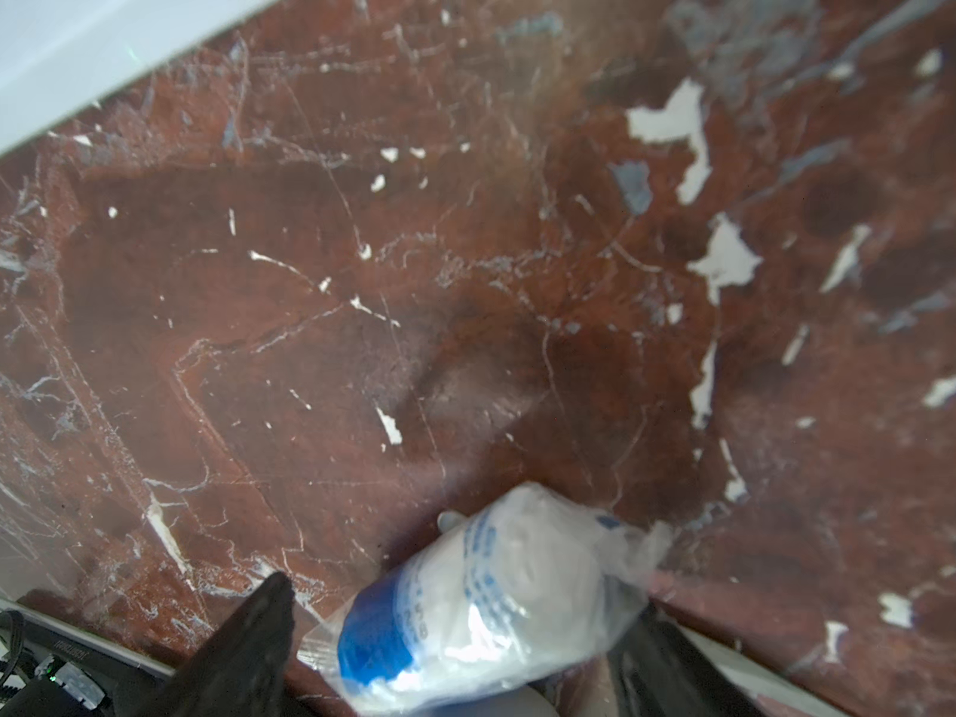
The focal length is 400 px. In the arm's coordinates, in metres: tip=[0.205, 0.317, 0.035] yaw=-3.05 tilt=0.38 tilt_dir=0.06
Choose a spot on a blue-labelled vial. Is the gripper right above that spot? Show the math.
Blue-labelled vial: pixel (494, 595)
Going straight down, the gripper lands at: (437, 591)
Offset right in the picture ≈ 0.015 m
Offset up in the picture ≈ 0.016 m
Picture right, in the arm's axes = (cos(yaw), sin(yaw)) = (cos(-3.05), sin(-3.05)) = (-0.996, -0.091)
Picture up, in the arm's axes = (-sin(yaw), cos(yaw)) = (0.091, -0.996)
Move = offset right × picture right + offset up × picture up = 0.015 × (-0.996, -0.091) + 0.016 × (0.091, -0.996) = (-0.013, -0.017) m
New position = tip + move = (0.205, 0.317) + (-0.013, -0.017) = (0.192, 0.300) m
Length of the move = √((-0.013)² + (-0.017)²) = 0.021 m
Lined up (within 0.02 m)? 0.021 ≥ 0.02, so no
